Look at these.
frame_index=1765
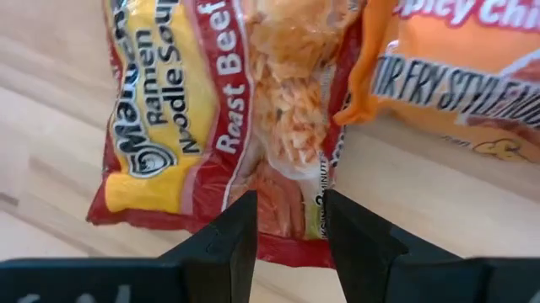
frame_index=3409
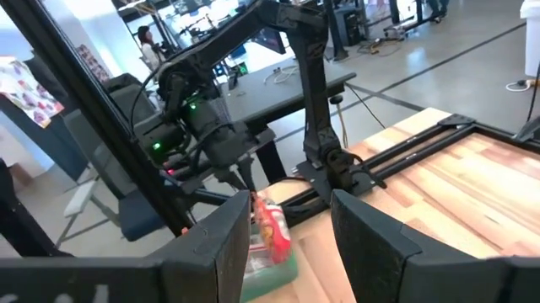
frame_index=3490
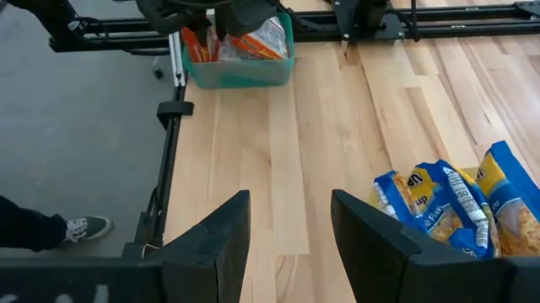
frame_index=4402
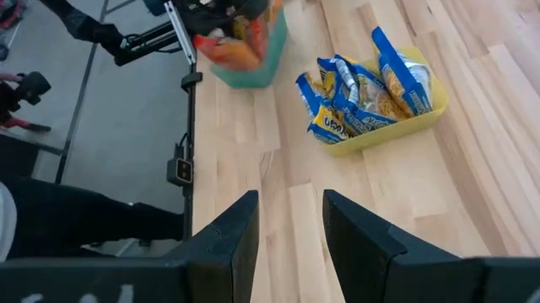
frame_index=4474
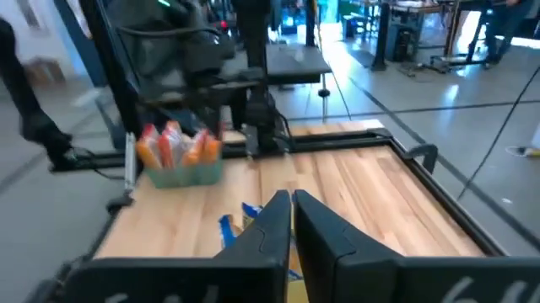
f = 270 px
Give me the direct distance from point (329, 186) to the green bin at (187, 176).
354 mm
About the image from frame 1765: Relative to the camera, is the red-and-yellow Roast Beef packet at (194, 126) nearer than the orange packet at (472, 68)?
Nope
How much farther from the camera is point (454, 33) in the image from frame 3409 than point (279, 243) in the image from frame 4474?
3672 mm
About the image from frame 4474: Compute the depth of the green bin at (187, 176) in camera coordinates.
687 mm
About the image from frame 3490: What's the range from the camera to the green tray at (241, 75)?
467 mm
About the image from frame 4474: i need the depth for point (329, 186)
674 mm
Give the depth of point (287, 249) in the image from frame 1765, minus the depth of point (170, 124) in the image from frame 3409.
-340 mm
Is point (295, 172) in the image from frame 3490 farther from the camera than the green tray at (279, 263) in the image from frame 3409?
Nope
